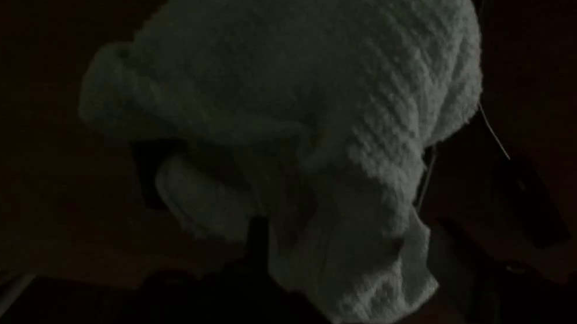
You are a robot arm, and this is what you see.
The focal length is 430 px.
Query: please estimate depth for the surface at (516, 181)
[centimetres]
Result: 32.7 cm
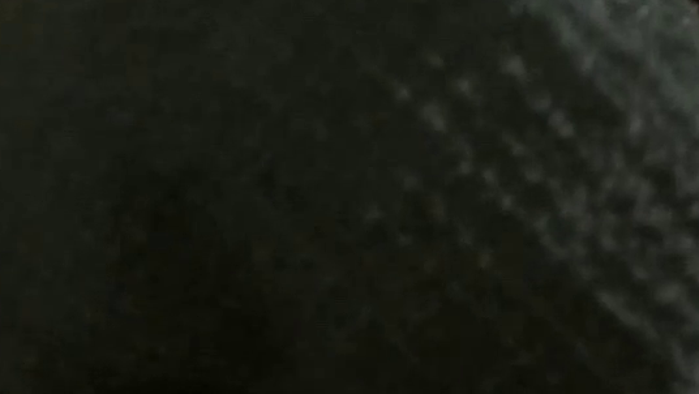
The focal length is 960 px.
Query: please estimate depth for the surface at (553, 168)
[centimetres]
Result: 8.9 cm
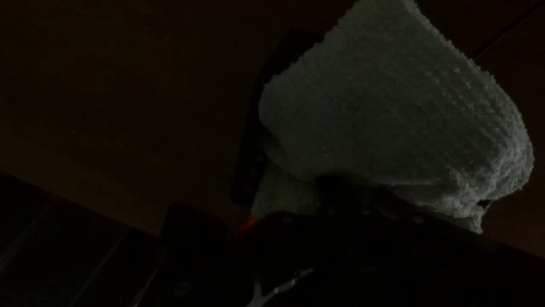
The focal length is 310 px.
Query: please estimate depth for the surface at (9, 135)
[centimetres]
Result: 38.0 cm
